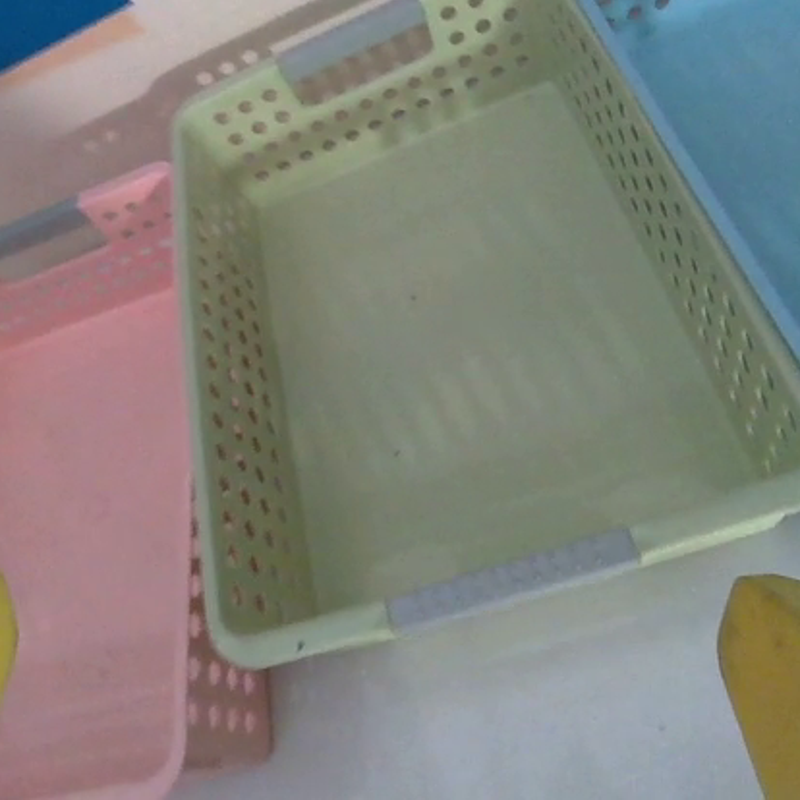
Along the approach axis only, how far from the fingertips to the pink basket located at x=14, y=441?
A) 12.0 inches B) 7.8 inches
A
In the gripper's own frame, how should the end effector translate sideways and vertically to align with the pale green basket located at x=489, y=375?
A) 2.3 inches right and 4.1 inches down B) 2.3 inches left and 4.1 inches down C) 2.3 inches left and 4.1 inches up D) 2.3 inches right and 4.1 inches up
A
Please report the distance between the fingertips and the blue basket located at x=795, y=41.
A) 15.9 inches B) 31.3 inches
A
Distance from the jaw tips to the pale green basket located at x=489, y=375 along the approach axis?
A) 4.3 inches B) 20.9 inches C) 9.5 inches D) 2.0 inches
C
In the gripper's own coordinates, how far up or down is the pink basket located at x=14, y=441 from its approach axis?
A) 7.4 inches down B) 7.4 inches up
A
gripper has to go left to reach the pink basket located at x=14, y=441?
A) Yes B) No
A
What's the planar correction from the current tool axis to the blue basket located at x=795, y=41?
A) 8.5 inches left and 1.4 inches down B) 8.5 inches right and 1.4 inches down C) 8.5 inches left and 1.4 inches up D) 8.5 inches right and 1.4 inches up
D
